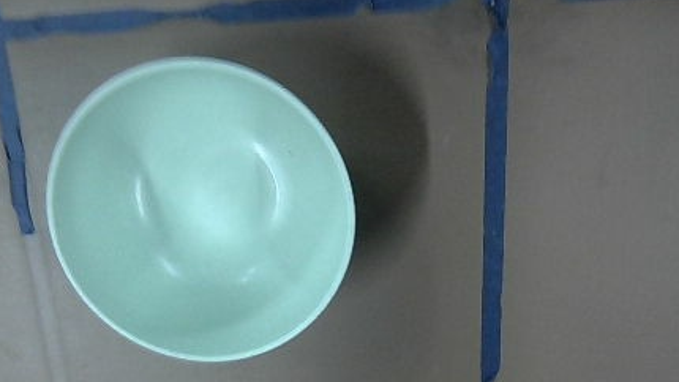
For the green bowl, the width is 13.7 cm.
The distance between the lens and the green bowl is 36.7 cm.
